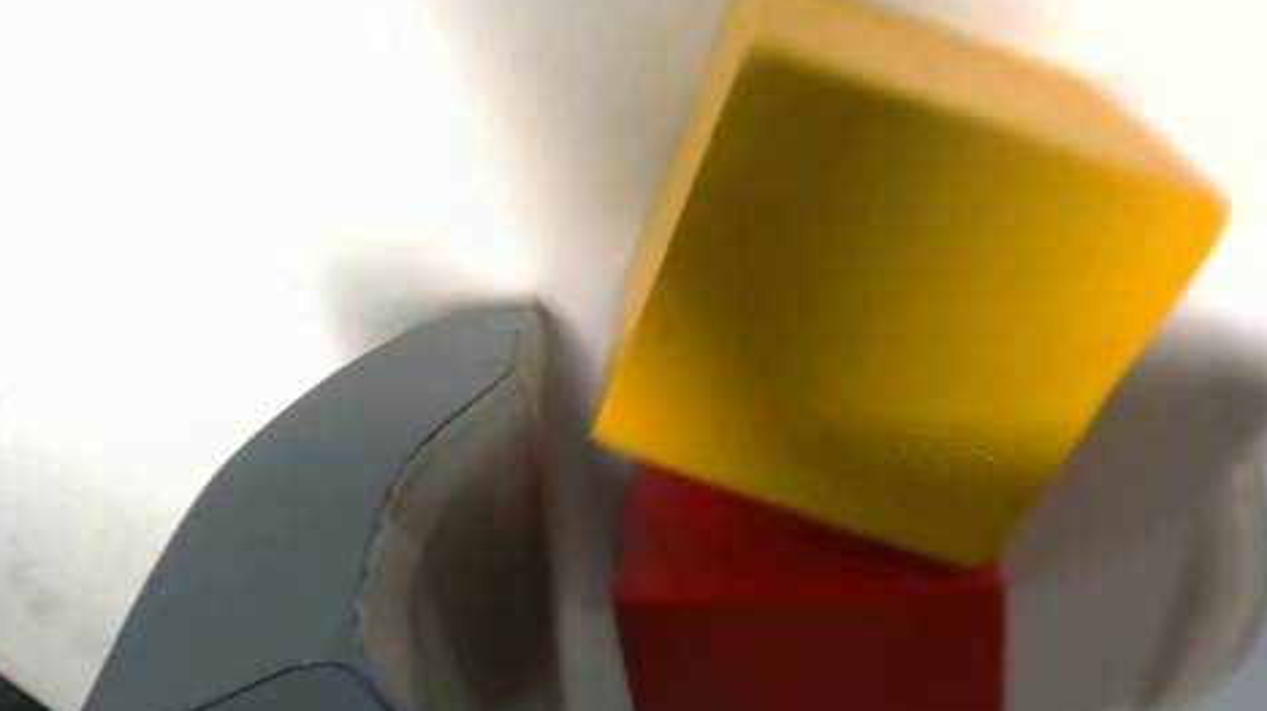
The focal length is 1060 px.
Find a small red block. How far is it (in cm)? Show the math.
Pixel: (774, 630)
Edge pixels: (616, 596), (1002, 654)
Apparent size = sqrt((1002 - 616)**2 + (654 - 596)**2) = 390 px
True size ~ 4.0 cm
Distance = focal length * true size / apparent size = 1060 * 4.0 / 390 = 10.9 cm
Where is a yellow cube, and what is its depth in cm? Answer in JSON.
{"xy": [912, 245], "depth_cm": 8.9}
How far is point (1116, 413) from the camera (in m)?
0.134
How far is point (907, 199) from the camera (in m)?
0.087
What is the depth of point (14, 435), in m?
0.166
